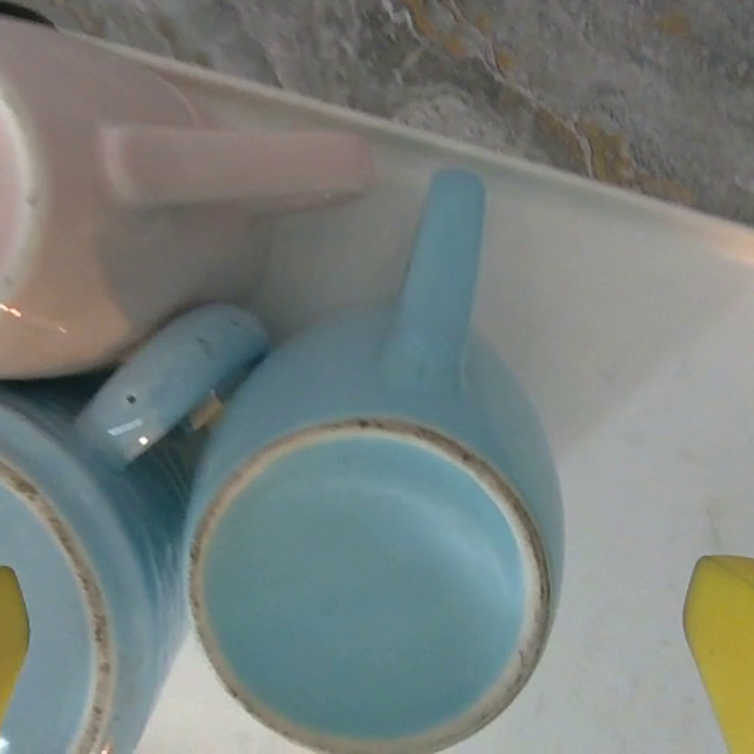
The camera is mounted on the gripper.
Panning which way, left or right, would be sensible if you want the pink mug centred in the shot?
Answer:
left
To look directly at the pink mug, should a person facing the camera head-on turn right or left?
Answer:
right
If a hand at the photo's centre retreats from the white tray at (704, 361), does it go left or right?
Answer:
left
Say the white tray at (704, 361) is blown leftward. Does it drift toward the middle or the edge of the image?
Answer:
the middle
